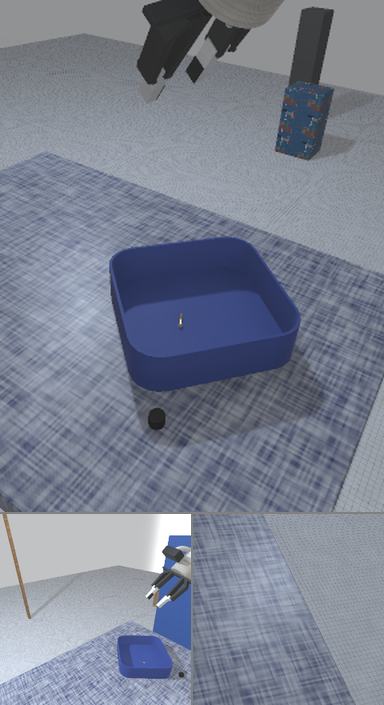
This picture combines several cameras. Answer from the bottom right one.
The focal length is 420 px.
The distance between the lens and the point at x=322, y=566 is 72 inches.
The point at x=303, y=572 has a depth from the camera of 70 inches.
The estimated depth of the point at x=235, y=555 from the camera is 22 inches.
